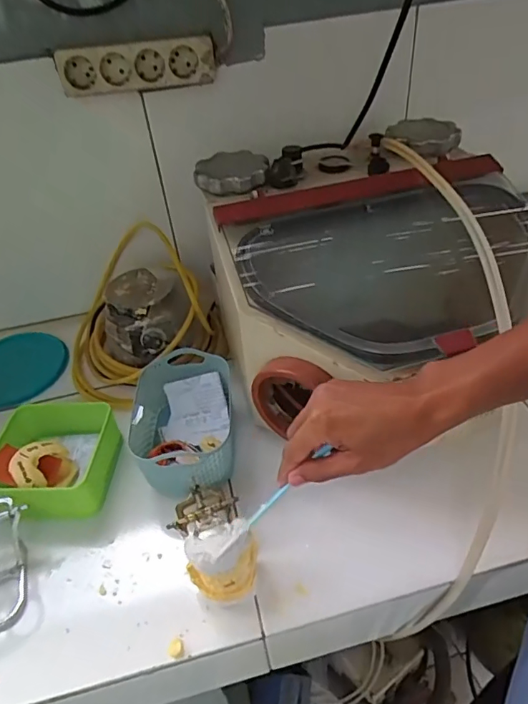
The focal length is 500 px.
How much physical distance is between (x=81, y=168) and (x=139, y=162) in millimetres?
103

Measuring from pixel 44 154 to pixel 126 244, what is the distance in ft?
0.82

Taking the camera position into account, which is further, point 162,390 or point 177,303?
point 177,303

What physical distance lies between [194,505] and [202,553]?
0.244ft

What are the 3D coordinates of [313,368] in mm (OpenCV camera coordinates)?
(50, 16, 508)

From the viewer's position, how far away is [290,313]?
1.650 feet

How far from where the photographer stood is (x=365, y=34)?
715mm

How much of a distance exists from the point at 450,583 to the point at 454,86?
95.4cm

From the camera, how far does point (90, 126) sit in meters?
0.86

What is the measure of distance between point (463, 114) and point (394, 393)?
987mm

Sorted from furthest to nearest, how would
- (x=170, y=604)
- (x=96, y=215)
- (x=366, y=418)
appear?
(x=96, y=215)
(x=170, y=604)
(x=366, y=418)

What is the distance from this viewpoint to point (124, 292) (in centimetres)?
73.4

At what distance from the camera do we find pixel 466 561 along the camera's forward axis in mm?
503

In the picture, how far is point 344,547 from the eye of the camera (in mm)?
527

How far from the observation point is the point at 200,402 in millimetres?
668

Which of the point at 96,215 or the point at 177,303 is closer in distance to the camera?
the point at 177,303

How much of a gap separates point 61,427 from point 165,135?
1.687ft

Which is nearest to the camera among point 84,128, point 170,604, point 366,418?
point 366,418

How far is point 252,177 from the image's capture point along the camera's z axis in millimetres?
622

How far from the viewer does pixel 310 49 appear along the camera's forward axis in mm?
748

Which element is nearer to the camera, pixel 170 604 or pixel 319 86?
pixel 170 604

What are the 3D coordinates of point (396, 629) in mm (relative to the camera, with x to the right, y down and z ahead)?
(145, 304, 545)

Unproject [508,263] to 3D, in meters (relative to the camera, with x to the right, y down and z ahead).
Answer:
(0.303, -0.109, 0.616)
